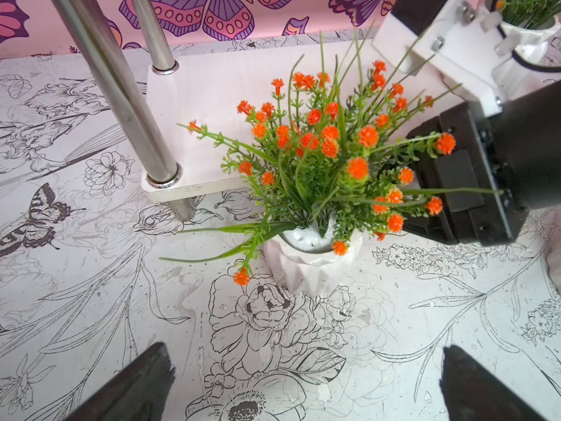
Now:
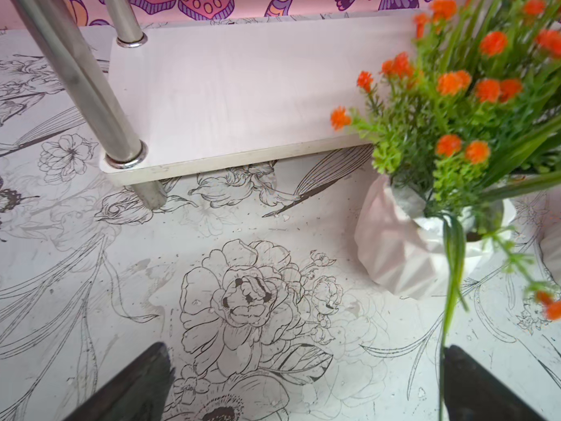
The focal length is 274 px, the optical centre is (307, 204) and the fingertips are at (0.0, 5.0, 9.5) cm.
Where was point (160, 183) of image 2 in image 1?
[190, 199]
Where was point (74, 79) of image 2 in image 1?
[128, 118]
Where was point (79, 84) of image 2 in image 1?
[131, 121]
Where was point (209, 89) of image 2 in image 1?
[233, 113]
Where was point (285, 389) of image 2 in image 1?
[302, 387]
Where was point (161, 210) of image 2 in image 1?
[191, 222]
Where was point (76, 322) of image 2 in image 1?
[120, 321]
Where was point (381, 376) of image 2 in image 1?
[390, 379]
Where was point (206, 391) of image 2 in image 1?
[233, 387]
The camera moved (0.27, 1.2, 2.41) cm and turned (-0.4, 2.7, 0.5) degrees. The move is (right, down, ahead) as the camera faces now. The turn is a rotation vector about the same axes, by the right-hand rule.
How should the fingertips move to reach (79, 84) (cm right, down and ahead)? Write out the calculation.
In image 1: (131, 121)
Lens distortion: small
With the camera's turn undone = (131, 121) rotated by (0.4, -2.7, -0.5) degrees = (111, 118)
Disparity in y = 118 - 84 = 34 px
Pixels from centre = 118 - 204 = -86 px
Depth = (focal length × move down - pixels from centre × move ahead) / disparity = (274 × 1.2 - (-86) × 2.41) / 34 = (328.8 - (-207.26)) / 34 = 536.06 / 34 = 15.8 cm
Right of the camera ≈ -13.2 cm
Down from the camera ≈ -6.5 cm
From the fingertips = (right, down, depth) - fingertips = (-13.2, -6.5, 15.8) - (0.0, 5.0, 9.5) = (-13.2, -11.5, 6.3) cm
Between the fingers? no
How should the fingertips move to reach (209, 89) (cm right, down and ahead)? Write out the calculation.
In image 1: (233, 113)
Lens distortion: small
With the camera's turn undone = (233, 113) rotated by (0.4, -2.7, -0.5) degrees = (218, 110)
Disparity in y = 110 - 89 = 21 px
Pixels from centre = 110 - 204 = -94 px
Depth = (focal length × move down - pixels from centre × move ahead) / disparity = (274 × 1.2 - (-94) × 2.41) / 21 = (328.8 - (-226.54)) / 21 = 555.34 / 21 = 26.4 cm
Right of the camera ≈ -9.4 cm
Down from the camera ≈ -10.4 cm
From the fingertips = (right, down, depth) - fingertips = (-9.4, -10.4, 26.4) - (0.0, 5.0, 9.5) = (-9.4, -15.4, 16.9) cm
Between the fingers? no
